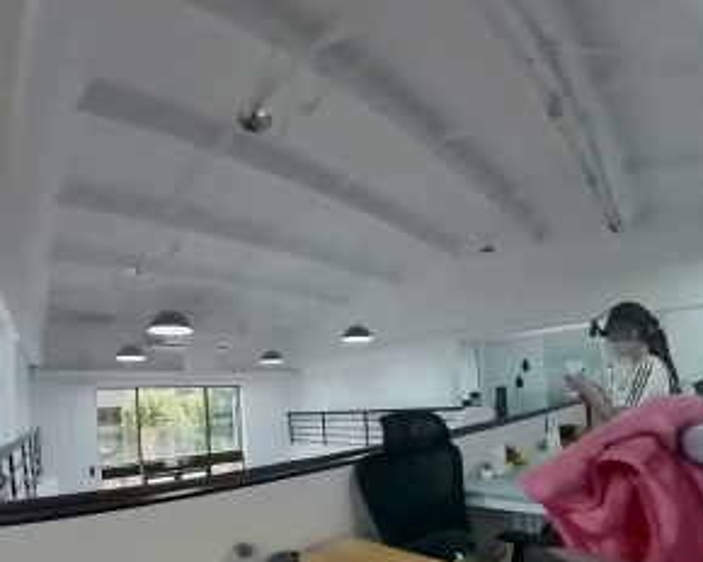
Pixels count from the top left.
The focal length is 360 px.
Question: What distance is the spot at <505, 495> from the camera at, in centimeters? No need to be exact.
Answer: 131

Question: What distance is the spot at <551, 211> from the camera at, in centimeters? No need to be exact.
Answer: 492

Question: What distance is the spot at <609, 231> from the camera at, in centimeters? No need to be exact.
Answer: 480

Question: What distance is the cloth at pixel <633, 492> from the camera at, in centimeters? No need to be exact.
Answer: 14

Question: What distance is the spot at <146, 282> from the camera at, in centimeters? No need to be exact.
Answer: 605

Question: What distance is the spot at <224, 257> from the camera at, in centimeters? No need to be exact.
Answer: 587

